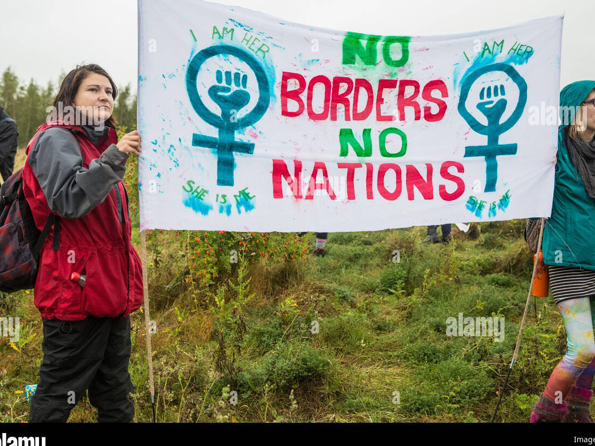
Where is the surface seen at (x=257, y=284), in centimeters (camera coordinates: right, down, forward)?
(-42, 65, 544)

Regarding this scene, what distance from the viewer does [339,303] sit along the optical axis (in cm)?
532

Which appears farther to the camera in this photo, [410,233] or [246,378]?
[410,233]

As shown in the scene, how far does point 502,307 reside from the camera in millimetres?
5116

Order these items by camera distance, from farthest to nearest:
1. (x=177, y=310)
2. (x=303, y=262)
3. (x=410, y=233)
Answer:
(x=410, y=233), (x=303, y=262), (x=177, y=310)

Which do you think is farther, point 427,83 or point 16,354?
point 16,354

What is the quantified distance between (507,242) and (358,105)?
5.49 m

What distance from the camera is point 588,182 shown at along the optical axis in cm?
305

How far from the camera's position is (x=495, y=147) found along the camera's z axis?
10.8 feet

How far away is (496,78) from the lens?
3.30 meters

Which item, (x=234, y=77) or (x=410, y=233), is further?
(x=410, y=233)

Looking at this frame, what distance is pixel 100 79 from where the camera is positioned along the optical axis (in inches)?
102

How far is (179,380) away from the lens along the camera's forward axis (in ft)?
11.9

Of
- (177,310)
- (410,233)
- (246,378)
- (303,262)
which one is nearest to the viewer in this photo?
(246,378)

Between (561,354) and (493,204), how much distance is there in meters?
1.79

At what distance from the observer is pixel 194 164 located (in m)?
2.95

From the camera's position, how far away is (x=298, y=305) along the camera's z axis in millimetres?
5103

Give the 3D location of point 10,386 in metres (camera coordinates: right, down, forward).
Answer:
(-2.07, 1.18, 3.78)

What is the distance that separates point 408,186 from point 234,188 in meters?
1.12

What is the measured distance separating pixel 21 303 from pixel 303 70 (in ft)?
12.2

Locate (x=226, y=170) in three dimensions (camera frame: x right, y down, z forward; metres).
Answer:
(-0.42, -0.31, 3.02)

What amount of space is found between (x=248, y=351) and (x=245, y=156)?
1847mm

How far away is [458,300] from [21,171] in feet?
14.1
